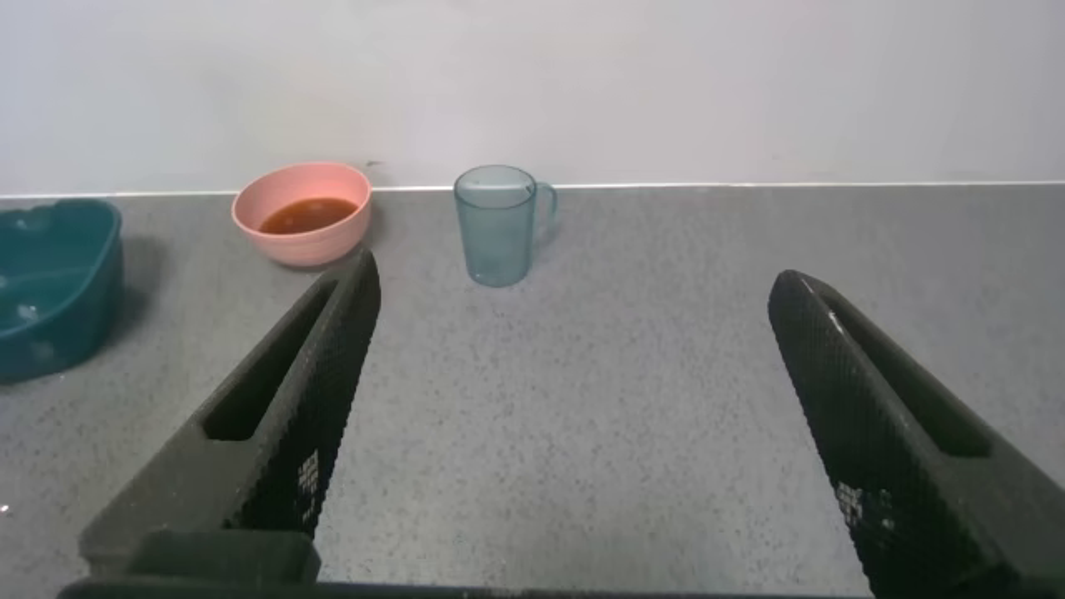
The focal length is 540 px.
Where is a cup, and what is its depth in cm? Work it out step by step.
Pixel: (498, 225)
Edge pixels: (500, 166), (521, 280)
Size in the image = √((521 - 500)² + (280 - 166)²) = 116 px
True size ≈ 12.5 cm
Distance = focal length · true size / size in the image = 540 · 12.5 / 116 = 58.2 cm
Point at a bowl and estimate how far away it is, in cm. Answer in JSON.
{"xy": [300, 212], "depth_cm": 63.7}
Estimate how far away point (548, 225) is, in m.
0.683
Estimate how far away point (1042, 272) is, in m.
0.621
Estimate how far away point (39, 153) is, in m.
0.679
